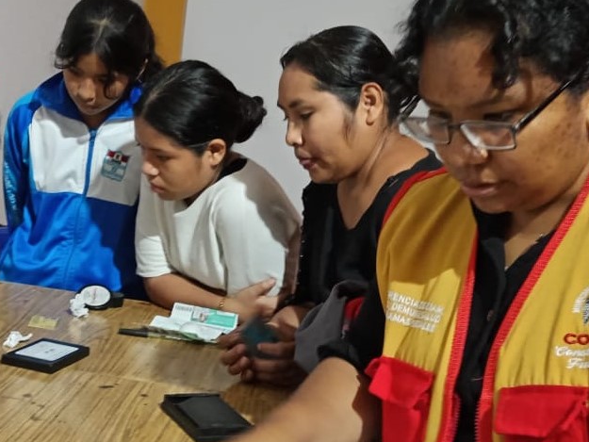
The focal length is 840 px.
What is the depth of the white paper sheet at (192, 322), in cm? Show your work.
Edges: (157, 315), (234, 330)
Actual size ~ 16.6 cm
Apparent size = sqrt((234 - 157)**2 + (330 - 315)**2) = 78 px
Distance = focal length * actual size / apparent size = 840 * 16.6 / 78 = 178.8 cm
